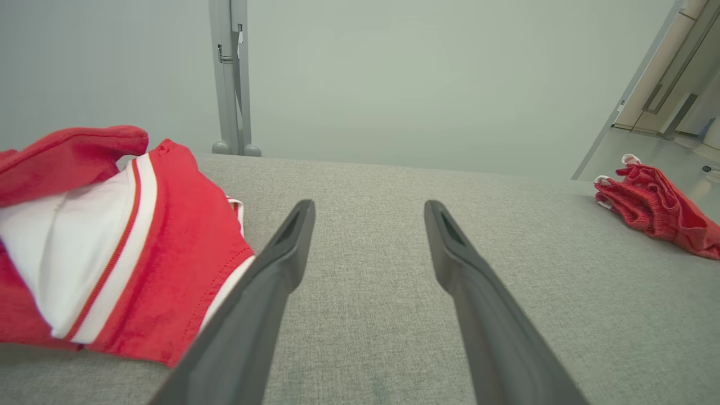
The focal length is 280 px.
* **the surface at column 368, row 154 to the surface at column 260, row 207 depth separation:** 17 in
* **greater camera distance (the surface at column 298, row 338, the surface at column 581, row 212):** the surface at column 581, row 212
* **farther one between the surface at column 647, row 115 and the surface at column 181, row 132:** the surface at column 647, row 115
* **the surface at column 223, row 15 depth value:** 19 in
